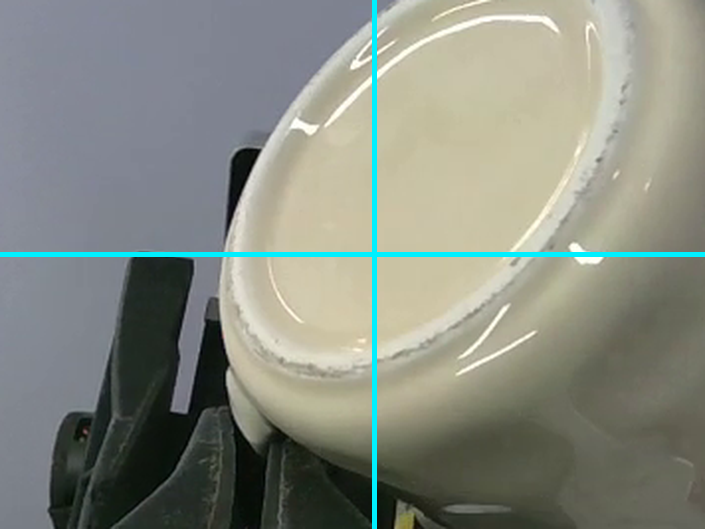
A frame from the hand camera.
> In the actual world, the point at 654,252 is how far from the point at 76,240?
68.7 cm
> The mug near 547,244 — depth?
9.6 cm
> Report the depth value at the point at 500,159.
10.8 cm
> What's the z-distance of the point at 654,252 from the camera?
9.2 cm
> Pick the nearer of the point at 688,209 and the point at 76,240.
the point at 688,209
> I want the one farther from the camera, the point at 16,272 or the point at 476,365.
the point at 16,272
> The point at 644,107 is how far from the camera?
9.7 cm
